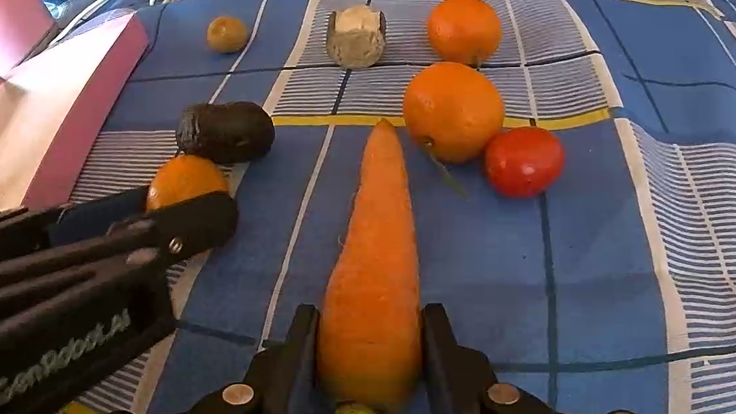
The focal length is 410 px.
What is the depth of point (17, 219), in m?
0.107
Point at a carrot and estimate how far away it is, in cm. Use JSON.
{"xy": [368, 329], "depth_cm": 10.4}
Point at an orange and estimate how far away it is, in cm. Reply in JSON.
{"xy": [453, 109], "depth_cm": 14.3}
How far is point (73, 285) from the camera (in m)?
0.067
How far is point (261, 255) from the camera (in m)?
0.148
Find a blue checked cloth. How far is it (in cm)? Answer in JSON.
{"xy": [709, 275], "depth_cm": 11.1}
